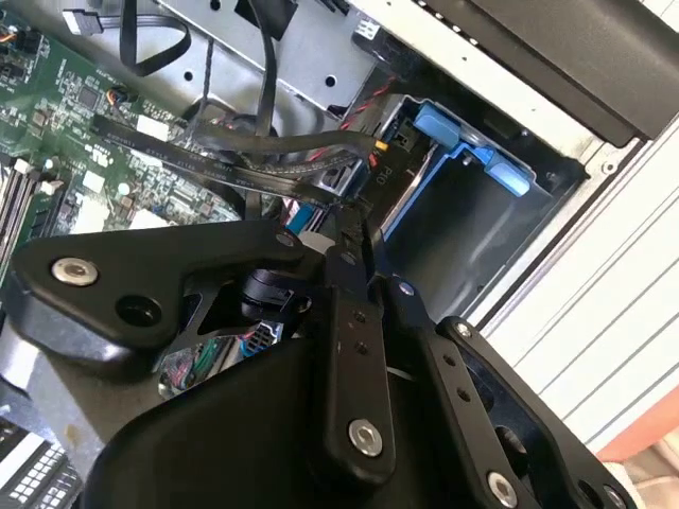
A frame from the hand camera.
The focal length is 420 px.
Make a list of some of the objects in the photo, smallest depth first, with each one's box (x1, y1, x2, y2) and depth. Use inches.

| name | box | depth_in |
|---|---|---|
| blue drive bracket | [414, 103, 533, 197] | 5.7 |
| green circuit board | [0, 13, 239, 279] | 11.8 |

